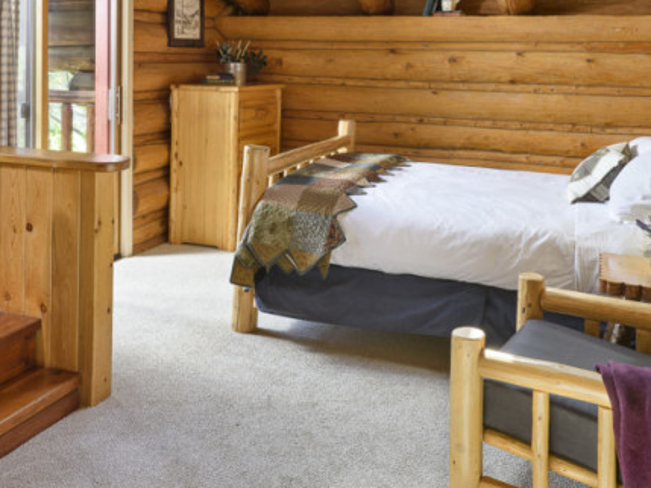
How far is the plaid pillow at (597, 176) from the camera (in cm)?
380.5
